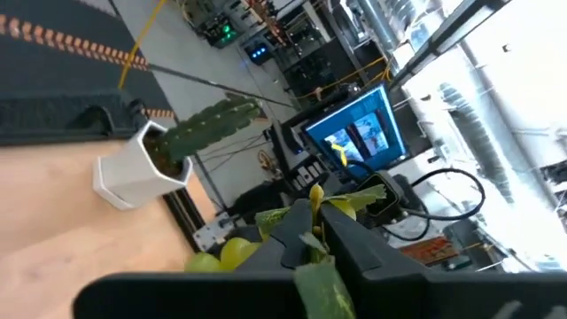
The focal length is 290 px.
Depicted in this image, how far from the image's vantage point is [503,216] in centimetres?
408.1

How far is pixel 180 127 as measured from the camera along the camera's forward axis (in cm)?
53.2

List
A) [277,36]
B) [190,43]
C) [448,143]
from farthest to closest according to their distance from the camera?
[277,36] → [448,143] → [190,43]

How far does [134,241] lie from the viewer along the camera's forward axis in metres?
0.57

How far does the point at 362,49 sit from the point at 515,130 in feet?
9.73

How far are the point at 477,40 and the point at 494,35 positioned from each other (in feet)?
0.90

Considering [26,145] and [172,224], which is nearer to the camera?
[26,145]

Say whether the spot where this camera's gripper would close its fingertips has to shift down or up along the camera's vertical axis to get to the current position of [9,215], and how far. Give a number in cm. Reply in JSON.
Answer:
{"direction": "down", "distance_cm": 5.8}

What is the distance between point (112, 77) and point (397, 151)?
207.1 cm

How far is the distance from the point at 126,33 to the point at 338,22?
164.58 inches

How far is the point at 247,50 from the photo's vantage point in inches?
231.56

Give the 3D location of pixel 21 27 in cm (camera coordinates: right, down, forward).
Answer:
(-150.7, -77.1, 162.5)

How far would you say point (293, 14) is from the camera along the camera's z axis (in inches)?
225.58

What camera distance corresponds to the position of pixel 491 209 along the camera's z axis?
14.068 ft

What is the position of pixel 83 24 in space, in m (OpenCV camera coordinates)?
(-1.516, -1.034, 2.128)

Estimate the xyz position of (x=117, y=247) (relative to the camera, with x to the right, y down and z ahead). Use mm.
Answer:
(-314, 160, 531)

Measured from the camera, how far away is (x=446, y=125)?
184.44 inches

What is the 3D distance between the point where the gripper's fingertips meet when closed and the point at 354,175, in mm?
1708

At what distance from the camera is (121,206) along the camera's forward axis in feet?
1.88

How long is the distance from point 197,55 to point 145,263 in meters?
3.92

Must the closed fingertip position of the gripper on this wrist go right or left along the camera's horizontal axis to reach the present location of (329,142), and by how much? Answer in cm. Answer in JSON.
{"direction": "right", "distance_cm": 21.9}

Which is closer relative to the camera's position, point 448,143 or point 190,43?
point 190,43

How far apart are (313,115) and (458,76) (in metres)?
3.58

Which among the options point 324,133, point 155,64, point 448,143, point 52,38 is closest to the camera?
point 324,133

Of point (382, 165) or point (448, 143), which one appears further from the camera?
point (448, 143)

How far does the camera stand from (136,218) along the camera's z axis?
604mm

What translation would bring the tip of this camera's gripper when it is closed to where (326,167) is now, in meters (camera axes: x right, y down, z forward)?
(0.045, -0.011, 0.277)
